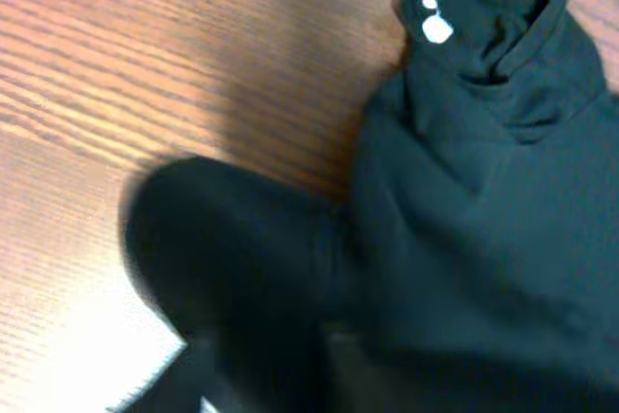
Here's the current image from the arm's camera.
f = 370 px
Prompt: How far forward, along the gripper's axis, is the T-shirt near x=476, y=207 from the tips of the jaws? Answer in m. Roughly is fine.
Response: The approach depth from the fingertips to the T-shirt near x=476, y=207 is about 0.15 metres.

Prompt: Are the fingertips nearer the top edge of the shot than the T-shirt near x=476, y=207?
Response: No.

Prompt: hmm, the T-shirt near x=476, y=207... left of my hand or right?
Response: To line up with the T-shirt near x=476, y=207, the gripper must shift right.

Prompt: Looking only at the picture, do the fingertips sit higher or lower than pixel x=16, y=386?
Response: The fingertips are higher in the picture.

